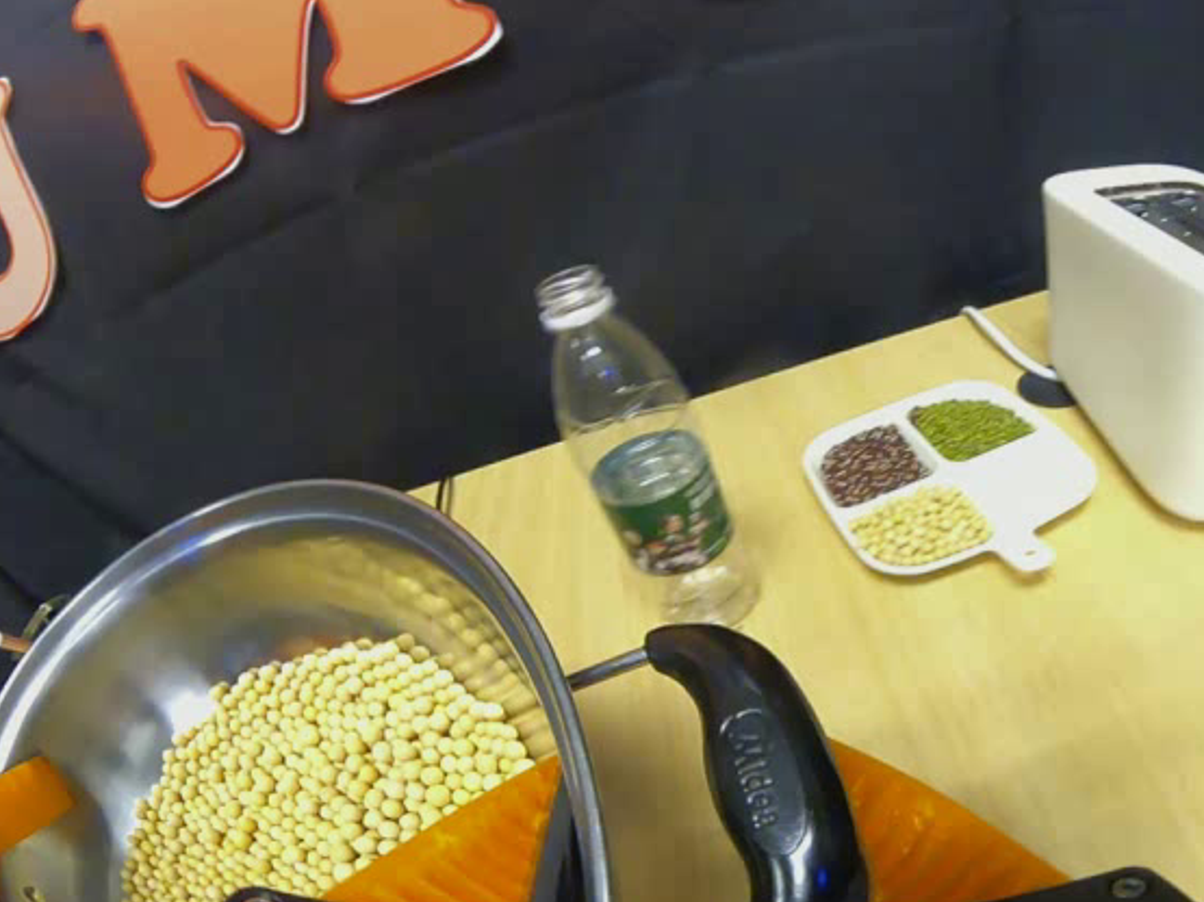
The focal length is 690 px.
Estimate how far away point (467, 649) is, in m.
0.204
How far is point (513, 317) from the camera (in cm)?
63.1
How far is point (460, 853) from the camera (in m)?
0.092
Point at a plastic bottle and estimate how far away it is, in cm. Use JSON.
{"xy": [621, 397], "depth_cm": 31.1}
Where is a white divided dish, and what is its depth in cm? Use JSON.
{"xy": [1027, 478], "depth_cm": 39.1}
